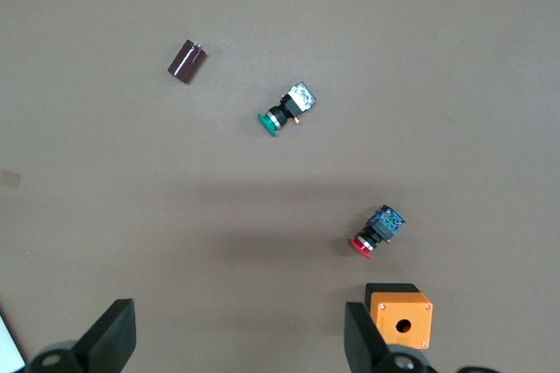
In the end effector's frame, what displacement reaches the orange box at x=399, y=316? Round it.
Right: 20 centimeters, down: 17 centimeters and forward: 31 centimeters.
